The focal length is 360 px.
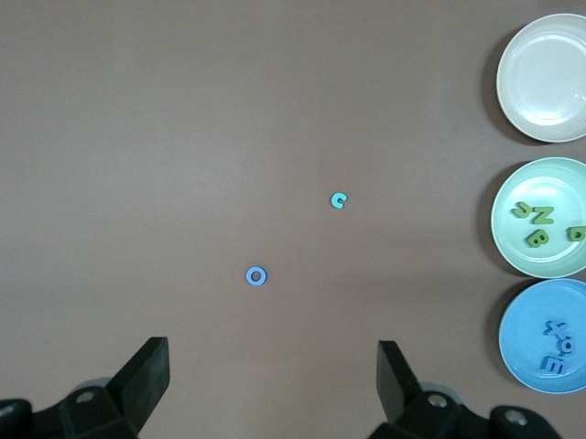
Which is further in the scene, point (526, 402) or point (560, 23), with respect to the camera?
point (526, 402)

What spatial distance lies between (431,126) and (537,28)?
223mm

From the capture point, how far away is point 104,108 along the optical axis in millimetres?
595

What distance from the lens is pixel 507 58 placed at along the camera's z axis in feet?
1.86

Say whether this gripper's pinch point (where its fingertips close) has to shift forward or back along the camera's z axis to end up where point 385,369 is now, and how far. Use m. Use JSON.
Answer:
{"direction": "back", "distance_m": 0.028}

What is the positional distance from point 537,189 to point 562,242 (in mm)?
101

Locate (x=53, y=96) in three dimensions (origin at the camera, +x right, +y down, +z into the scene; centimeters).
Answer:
(-41.0, -21.5, 59.5)

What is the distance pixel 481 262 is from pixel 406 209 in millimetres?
158

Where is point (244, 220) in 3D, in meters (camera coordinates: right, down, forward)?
(-0.088, -0.005, 0.606)

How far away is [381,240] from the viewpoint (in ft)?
1.98

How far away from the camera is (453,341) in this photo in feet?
2.02

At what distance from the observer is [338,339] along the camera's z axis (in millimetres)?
617

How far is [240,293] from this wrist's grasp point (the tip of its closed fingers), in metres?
0.46

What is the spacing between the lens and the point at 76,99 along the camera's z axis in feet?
1.95

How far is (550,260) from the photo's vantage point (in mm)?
595

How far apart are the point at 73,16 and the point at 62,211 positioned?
328 millimetres

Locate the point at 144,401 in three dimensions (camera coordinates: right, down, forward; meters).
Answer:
(-0.055, 0.065, 0.128)

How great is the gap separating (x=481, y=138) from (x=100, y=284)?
0.70 metres

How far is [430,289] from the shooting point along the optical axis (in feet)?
2.00

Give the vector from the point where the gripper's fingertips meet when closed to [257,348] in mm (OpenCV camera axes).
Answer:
(-56, 157, 456)

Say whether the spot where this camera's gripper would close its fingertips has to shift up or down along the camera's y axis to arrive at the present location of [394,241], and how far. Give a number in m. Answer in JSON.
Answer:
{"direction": "up", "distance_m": 0.031}

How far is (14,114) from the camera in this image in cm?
59.8

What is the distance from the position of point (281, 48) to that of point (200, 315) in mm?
474
